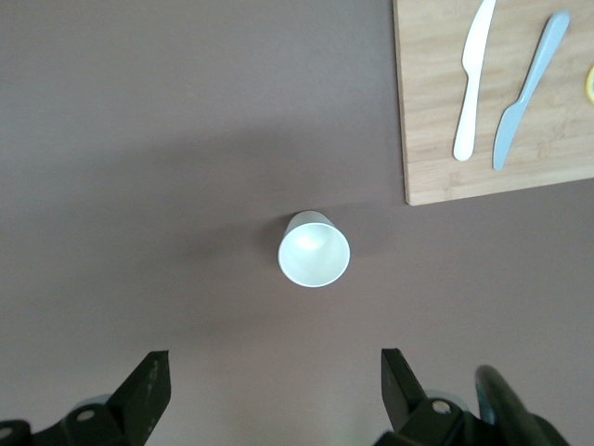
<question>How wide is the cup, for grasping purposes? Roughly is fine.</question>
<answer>80 millimeters</answer>
